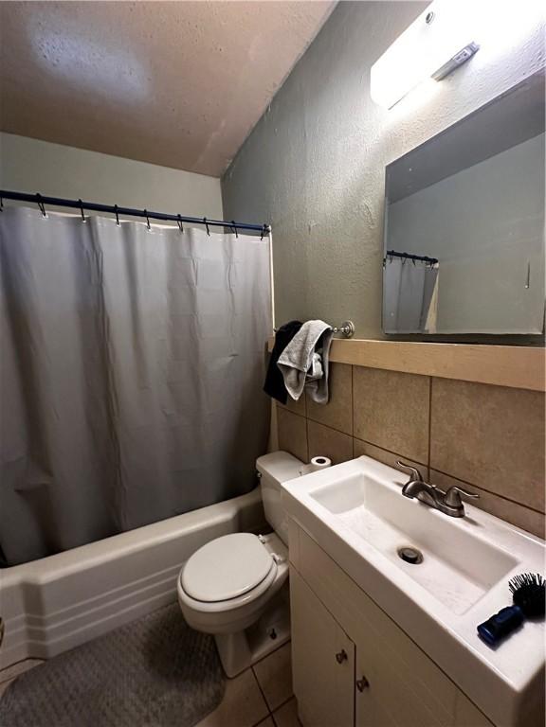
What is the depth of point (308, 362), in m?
1.150
